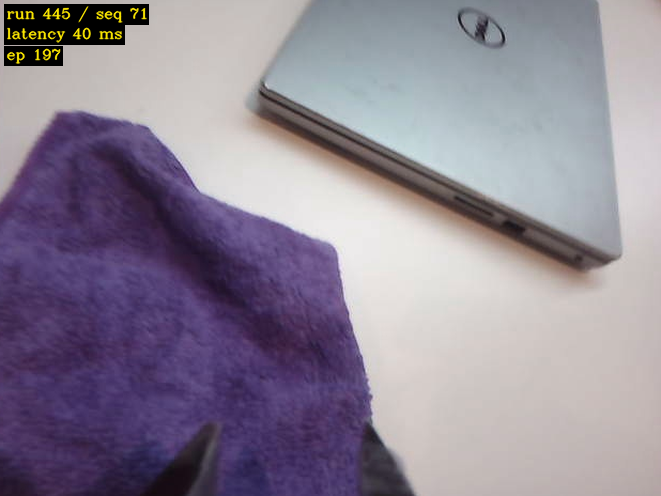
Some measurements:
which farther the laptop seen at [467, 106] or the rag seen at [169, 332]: The laptop.
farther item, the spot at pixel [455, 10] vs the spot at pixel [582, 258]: The spot at pixel [455, 10].
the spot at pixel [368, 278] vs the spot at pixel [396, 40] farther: The spot at pixel [396, 40].
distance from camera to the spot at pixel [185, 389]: 15.1 cm.
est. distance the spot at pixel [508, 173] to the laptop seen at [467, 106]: 5.2 cm.
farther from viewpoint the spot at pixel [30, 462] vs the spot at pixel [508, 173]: The spot at pixel [508, 173].
